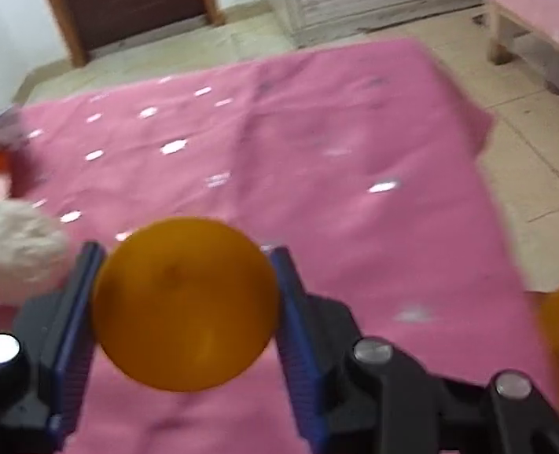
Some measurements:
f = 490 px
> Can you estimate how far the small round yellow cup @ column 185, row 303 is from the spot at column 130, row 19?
274.1 cm
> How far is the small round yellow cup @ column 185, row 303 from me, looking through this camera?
9.8 cm
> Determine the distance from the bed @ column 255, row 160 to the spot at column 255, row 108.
5.3 cm
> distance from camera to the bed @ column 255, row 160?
26.0 cm
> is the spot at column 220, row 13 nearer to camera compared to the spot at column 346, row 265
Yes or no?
no
